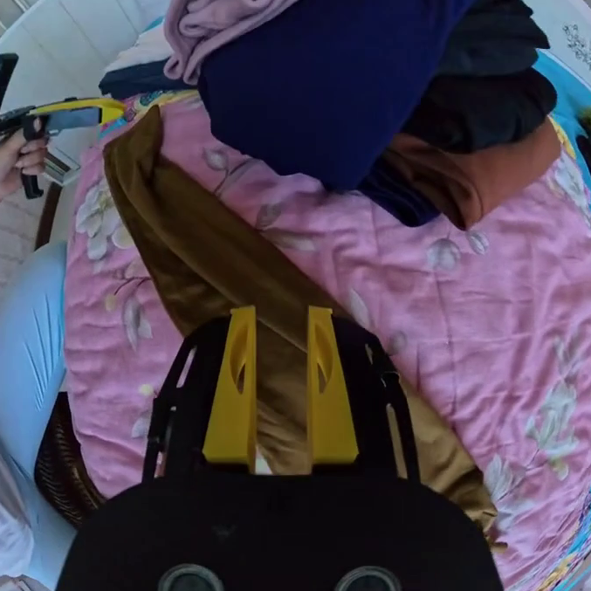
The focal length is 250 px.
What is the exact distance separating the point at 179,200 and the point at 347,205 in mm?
158

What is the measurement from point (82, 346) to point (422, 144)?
1.262 feet

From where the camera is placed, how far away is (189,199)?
8.22 inches

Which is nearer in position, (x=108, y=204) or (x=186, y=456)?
(x=186, y=456)

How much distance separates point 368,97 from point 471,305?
18.5 cm

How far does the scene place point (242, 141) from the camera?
15.5cm

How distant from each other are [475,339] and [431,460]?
0.116 metres

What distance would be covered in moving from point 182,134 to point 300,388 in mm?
296

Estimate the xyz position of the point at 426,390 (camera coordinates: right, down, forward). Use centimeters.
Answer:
(11.3, 7.9, 18.3)

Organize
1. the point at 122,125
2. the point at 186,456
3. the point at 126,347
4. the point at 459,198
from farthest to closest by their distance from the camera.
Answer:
1. the point at 122,125
2. the point at 126,347
3. the point at 459,198
4. the point at 186,456

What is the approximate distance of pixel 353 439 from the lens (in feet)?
0.199

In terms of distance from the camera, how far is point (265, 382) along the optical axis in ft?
0.608

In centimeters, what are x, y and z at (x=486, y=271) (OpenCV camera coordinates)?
(18.2, -2.4, 19.4)

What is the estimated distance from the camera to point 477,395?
178 mm

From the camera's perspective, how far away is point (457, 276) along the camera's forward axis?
0.642ft

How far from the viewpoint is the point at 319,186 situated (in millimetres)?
220

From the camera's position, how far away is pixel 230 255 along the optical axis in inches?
7.85

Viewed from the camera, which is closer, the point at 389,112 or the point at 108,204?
the point at 389,112

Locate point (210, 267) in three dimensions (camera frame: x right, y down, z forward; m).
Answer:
(-0.070, -0.024, 0.196)

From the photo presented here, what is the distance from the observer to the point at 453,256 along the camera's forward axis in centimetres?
19.8

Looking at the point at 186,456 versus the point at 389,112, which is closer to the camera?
the point at 186,456

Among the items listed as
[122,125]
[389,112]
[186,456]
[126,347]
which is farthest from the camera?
[122,125]

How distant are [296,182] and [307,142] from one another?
0.073 meters
